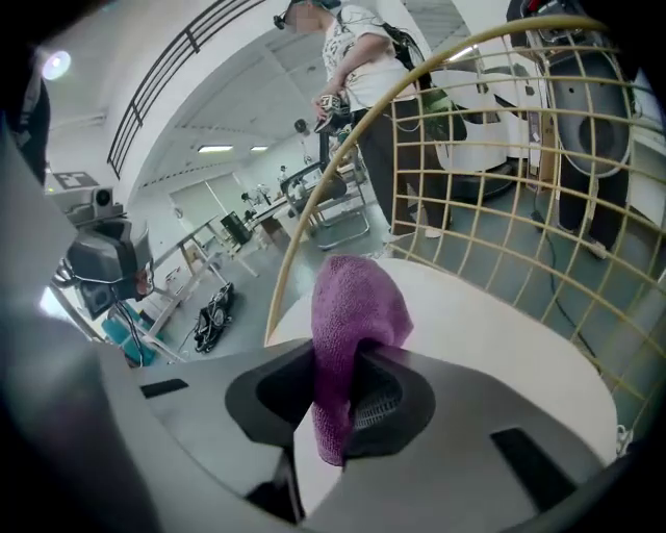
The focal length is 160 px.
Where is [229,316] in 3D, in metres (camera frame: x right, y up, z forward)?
(-0.922, -0.479, 1.195)

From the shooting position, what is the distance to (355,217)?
1674 millimetres

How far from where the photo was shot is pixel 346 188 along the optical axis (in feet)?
3.589

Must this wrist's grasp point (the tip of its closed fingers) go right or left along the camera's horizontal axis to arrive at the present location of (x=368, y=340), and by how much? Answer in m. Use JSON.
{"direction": "right", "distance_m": 0.027}

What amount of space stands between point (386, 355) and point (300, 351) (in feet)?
0.151

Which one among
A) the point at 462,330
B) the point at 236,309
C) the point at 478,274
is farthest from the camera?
the point at 236,309

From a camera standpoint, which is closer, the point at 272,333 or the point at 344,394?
the point at 344,394

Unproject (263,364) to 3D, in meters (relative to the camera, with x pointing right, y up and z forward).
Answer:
(-0.033, -0.047, 0.062)

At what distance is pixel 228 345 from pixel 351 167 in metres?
2.128

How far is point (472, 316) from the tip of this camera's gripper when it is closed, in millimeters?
165

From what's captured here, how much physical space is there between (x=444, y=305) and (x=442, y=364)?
13.0cm

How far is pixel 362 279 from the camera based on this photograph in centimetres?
9.7

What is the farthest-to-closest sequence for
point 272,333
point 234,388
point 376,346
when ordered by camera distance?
point 272,333 > point 376,346 > point 234,388

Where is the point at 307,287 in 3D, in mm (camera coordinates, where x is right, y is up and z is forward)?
(-195, -181, 1104)

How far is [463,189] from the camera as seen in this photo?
959 mm

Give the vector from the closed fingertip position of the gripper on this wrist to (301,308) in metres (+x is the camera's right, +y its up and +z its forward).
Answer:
(-0.043, -0.016, 0.121)

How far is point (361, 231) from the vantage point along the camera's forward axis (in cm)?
136.5

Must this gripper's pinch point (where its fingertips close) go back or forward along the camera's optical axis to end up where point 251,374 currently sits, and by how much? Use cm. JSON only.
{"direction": "back", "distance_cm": 5.0}

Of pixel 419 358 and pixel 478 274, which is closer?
pixel 419 358

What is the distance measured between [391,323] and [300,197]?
58.27 inches

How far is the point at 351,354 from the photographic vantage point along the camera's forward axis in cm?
8.2

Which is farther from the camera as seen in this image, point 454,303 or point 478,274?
point 478,274

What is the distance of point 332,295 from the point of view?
0.093 meters

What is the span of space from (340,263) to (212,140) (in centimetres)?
499.1

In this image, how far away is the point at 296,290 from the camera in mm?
1133

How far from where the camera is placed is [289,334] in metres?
0.204

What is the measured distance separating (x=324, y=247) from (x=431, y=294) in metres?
1.229
